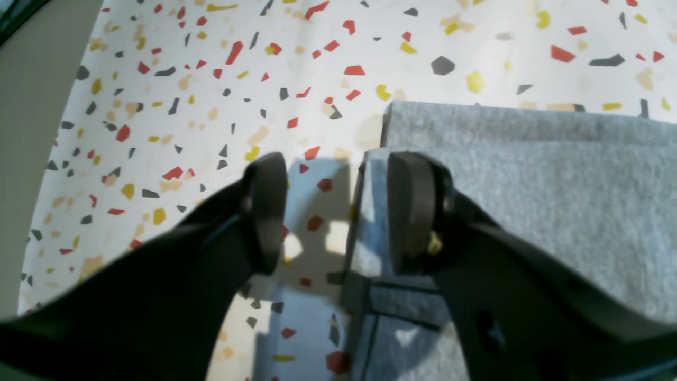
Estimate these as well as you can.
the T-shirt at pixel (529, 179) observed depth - 151 millimetres
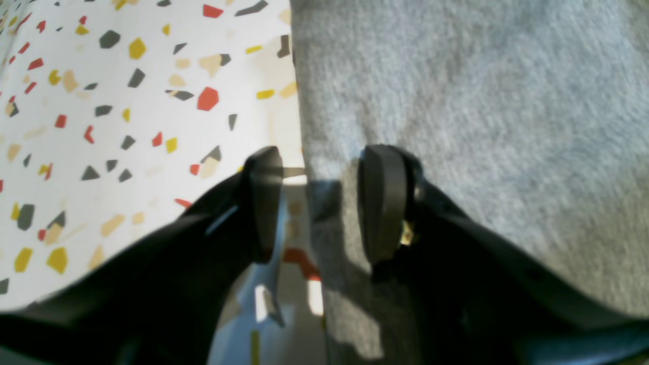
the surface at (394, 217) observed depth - 83 millimetres
